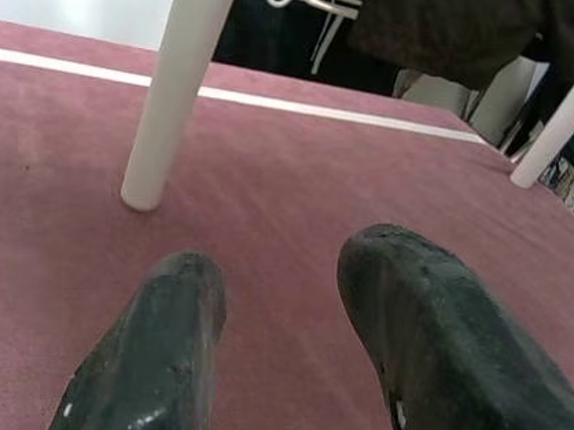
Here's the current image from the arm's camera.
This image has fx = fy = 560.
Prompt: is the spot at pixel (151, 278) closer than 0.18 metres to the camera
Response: Yes.

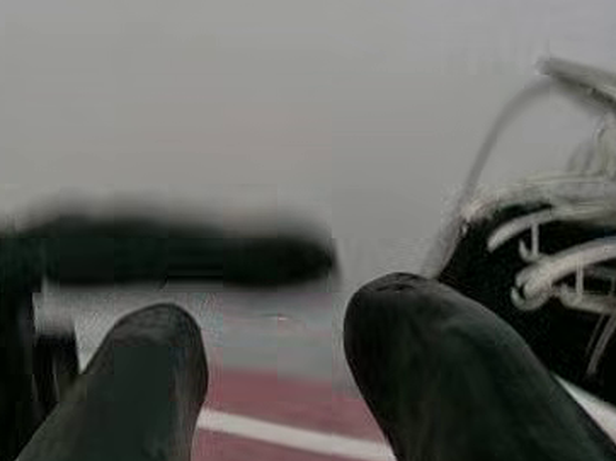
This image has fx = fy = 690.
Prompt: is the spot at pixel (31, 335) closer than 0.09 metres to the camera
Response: No.

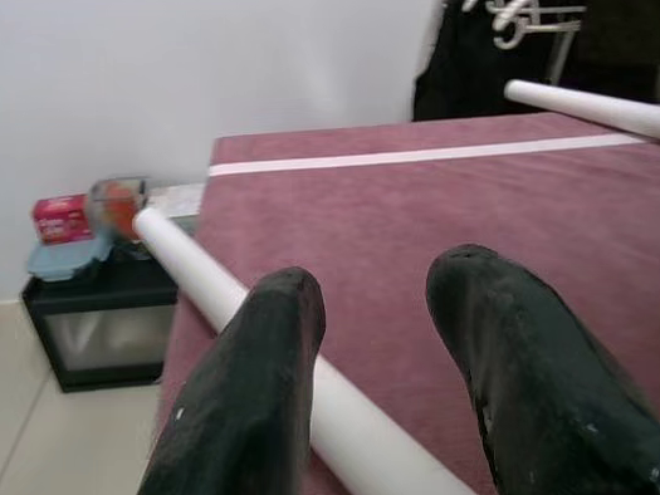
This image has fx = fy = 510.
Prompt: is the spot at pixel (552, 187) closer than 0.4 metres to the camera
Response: No.

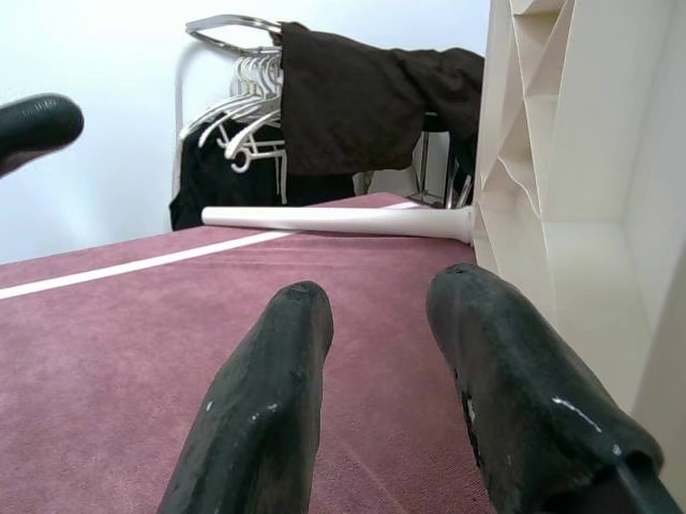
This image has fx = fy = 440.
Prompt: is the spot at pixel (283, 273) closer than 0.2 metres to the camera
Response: No.

